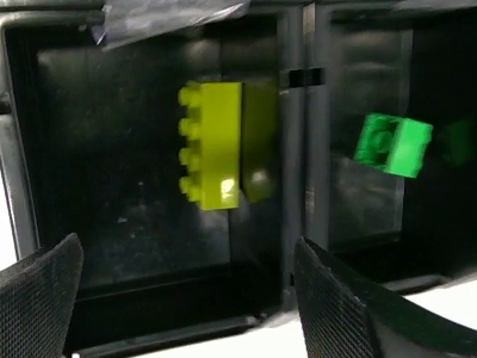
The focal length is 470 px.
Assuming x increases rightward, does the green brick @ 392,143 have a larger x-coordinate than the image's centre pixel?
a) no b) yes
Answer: b
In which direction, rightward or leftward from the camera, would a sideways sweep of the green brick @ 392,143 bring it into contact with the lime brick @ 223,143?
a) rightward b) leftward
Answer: b
